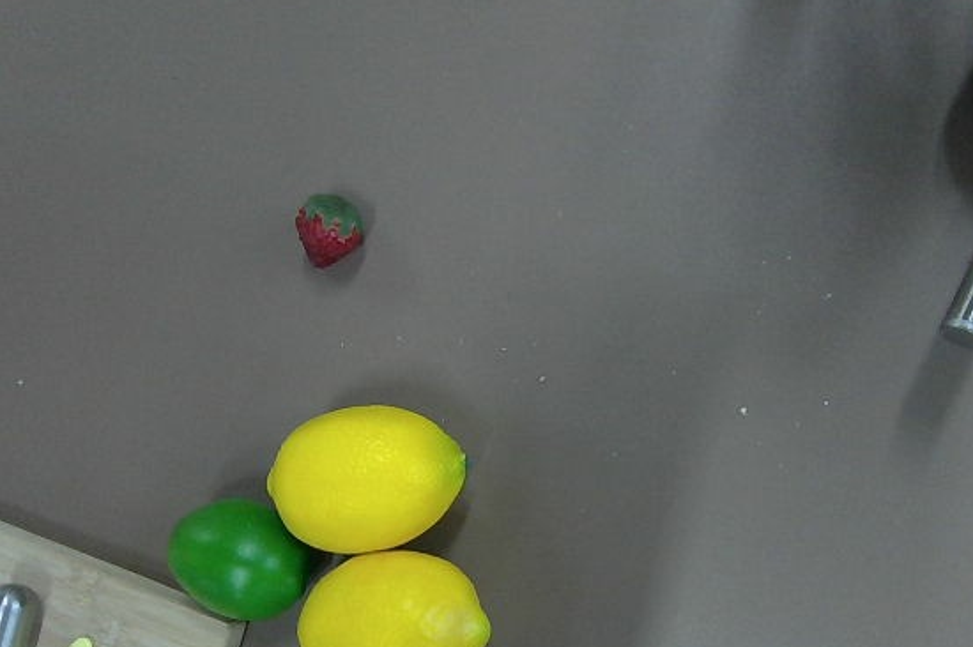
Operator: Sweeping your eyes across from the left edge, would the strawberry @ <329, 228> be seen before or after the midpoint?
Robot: Before
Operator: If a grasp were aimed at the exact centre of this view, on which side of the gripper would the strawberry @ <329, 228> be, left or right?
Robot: Left
